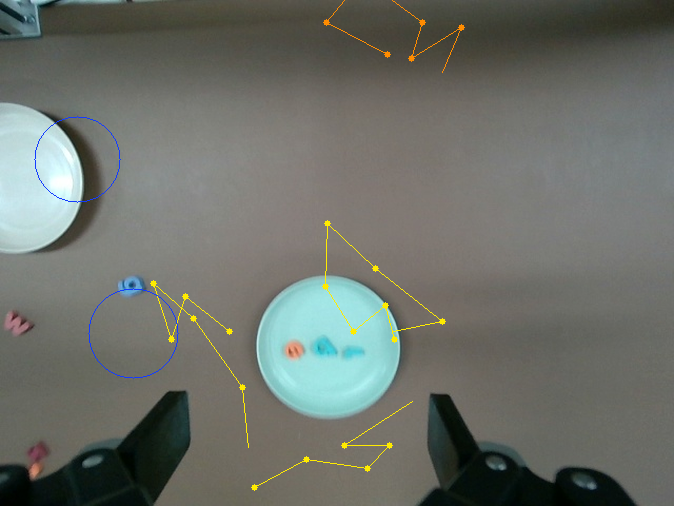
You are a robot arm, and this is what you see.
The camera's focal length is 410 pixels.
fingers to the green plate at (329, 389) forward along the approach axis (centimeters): 40.5
